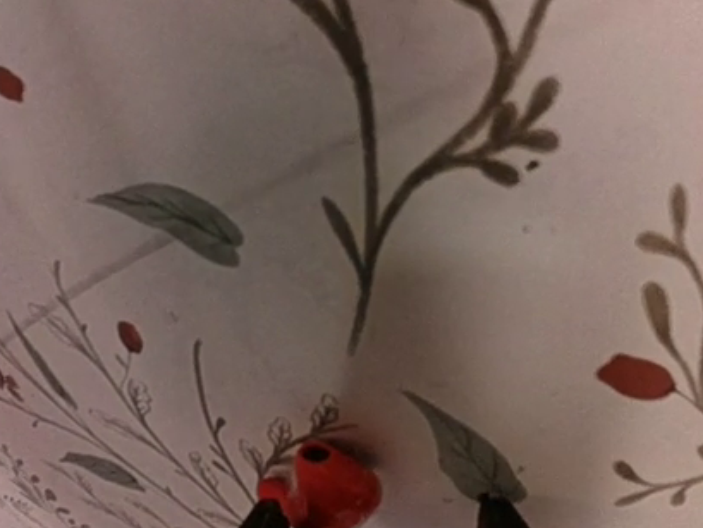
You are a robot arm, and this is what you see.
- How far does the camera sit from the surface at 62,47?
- Depth: 0.069 m.
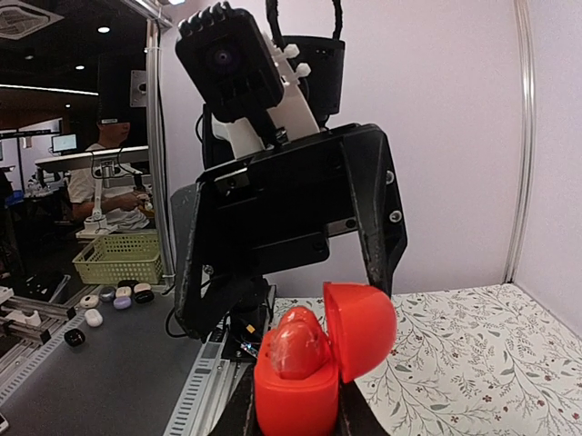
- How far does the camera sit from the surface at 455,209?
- Depth: 0.772 m.
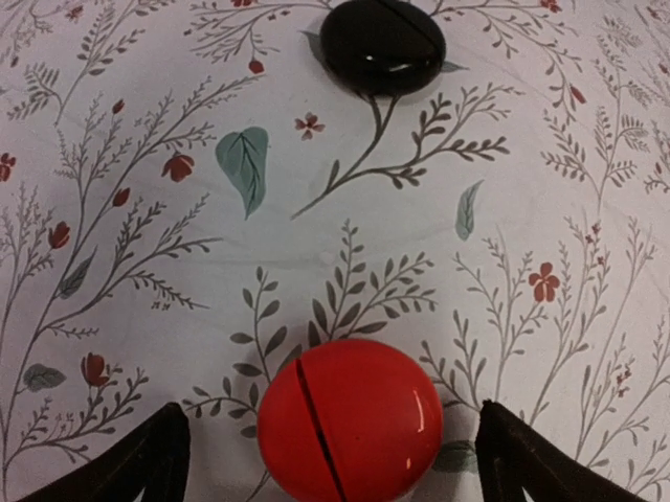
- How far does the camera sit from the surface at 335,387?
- Depth: 0.084 m.
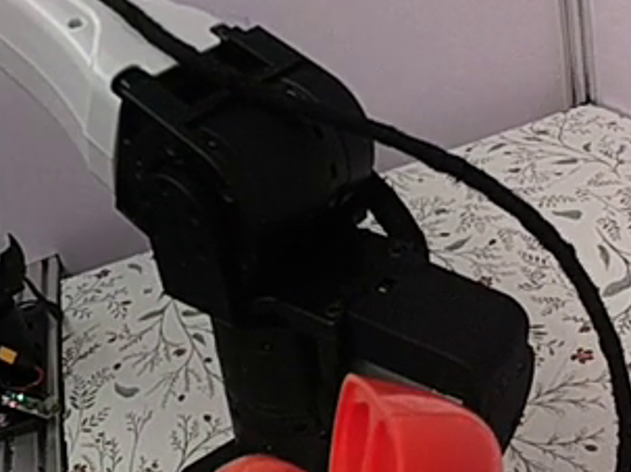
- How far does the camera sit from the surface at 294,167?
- Depth: 0.227 m.
